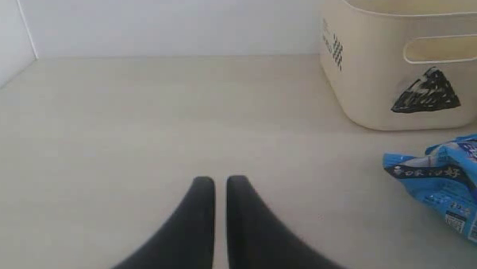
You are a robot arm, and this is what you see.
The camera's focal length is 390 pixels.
Operator: Estimate how far the circle bin seen at 398,45 sits to the left or right of the gripper tips.
Robot: right 6.7 inches
Operator: how far in front of the tool tip is the circle bin seen at 398,45, along the approach
Robot: 11.0 inches
